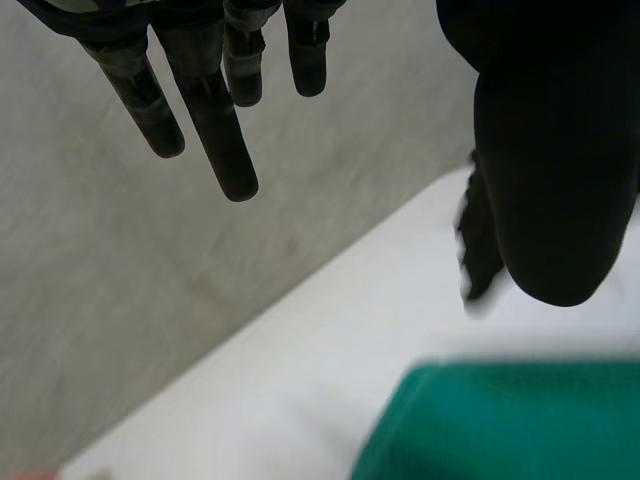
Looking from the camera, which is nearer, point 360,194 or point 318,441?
point 318,441

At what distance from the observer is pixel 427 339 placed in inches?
14.99

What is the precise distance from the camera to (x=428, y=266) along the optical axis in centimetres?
52.2

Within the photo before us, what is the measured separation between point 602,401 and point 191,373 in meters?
0.551

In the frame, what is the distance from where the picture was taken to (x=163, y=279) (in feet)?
2.069

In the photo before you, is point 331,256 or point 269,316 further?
point 331,256

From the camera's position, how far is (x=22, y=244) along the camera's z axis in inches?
21.28

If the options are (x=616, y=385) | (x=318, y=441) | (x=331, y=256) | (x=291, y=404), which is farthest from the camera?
(x=331, y=256)

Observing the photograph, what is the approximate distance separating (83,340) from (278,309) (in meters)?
0.298

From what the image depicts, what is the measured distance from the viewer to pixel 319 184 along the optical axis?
0.780 meters

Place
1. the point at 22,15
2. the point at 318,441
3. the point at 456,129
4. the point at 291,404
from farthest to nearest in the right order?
the point at 456,129
the point at 22,15
the point at 291,404
the point at 318,441

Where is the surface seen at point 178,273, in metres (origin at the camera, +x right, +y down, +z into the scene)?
(-0.233, 0.049, 0.642)

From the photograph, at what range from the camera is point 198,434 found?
0.438m

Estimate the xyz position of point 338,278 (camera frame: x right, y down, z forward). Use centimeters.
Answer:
(3.0, 5.9, 66.6)

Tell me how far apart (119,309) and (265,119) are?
0.411m

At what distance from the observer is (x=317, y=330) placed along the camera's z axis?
1.721 feet

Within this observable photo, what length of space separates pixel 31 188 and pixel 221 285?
0.308 m

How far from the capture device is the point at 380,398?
341 mm

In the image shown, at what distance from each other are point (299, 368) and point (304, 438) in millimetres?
116

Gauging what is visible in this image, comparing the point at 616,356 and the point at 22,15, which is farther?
the point at 22,15

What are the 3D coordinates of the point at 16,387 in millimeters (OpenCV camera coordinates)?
(-417, 198, 533)

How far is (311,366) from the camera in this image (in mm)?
448

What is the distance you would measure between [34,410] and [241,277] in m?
0.347
